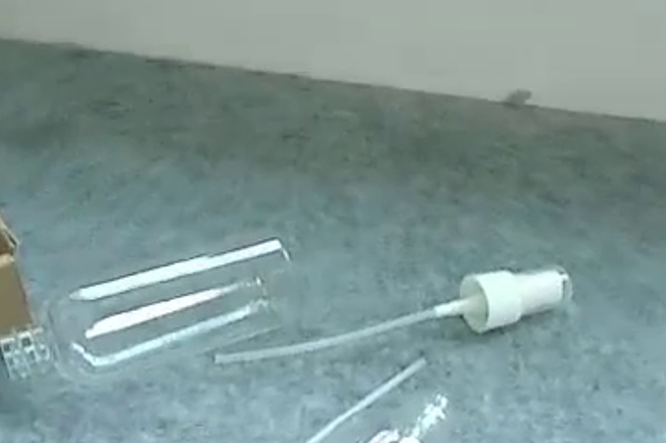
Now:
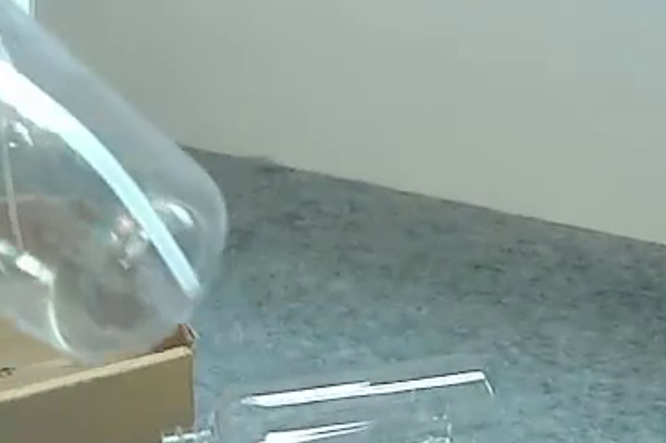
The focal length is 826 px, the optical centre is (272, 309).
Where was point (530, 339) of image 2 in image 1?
[334, 201]
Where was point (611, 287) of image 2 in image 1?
[404, 143]
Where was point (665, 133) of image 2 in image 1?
out of view
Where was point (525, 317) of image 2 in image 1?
[329, 180]
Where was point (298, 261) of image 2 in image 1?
[118, 150]
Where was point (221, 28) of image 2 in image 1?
out of view
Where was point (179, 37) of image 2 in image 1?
out of view
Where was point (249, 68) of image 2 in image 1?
out of view
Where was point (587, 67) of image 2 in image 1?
out of view
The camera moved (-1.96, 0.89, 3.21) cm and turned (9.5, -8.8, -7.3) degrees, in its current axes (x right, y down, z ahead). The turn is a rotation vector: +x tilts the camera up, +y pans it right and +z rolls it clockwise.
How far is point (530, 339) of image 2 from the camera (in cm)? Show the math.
Match in image 1: (334, 201)
Lens distortion: small
With the camera's turn undone = (334, 201) rotated by (-9.5, 8.8, 7.3) degrees = (468, 355)
Disparity in x = 468 - 530 = -62 px
Pixels from centre = 468 - 272 = 196 px
Depth = (focal length · move right - pixels from centre · move ahead) / disparity = (826 · (-1.96) - 196 · 3.21) / (-62) = (-1618.96 - 629.16) / (-62) = -2248.12 / (-62) = 36.3 cm
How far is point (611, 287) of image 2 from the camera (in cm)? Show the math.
Match in image 1: (404, 143)
Lens distortion: small
With the camera's turn undone = (404, 143) rotated by (-9.5, 8.8, 7.3) degrees = (547, 305)
Disparity in x = 547 - 611 = -64 px
Pixels from centre = 547 - 272 = 275 px
Depth = (focal length · move right - pixels from centre · move ahead) / disparity = (826 · (-1.96) - 275 · 3.21) / (-64) = (-1618.96 - 882.75) / (-64) = -2501.71 / (-64) = 39.1 cm
